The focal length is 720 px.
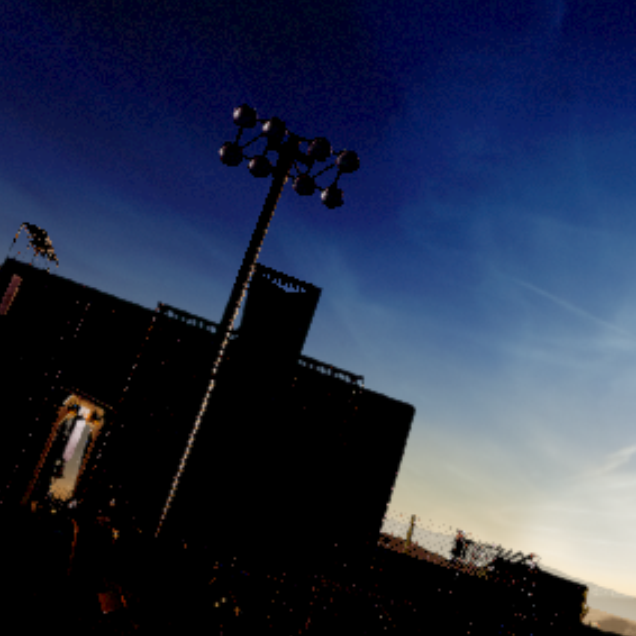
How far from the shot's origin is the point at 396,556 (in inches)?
1614

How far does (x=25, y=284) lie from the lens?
42796 mm

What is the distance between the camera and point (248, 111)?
49.5 feet

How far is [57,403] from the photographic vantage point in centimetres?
971

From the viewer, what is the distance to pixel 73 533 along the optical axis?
9.20 meters
